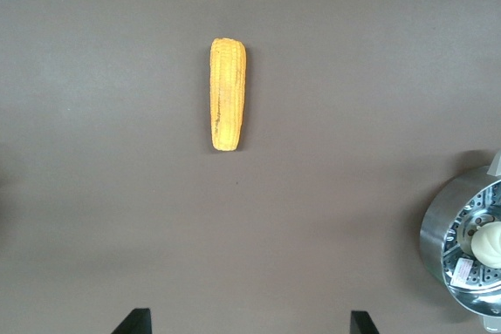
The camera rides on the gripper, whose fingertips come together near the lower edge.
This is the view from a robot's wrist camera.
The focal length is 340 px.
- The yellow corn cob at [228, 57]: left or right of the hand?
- The answer is left.
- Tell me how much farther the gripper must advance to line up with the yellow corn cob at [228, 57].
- The yellow corn cob at [228, 57]: 315 millimeters.
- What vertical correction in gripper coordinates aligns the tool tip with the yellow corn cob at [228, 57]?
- It's 211 millimeters up.
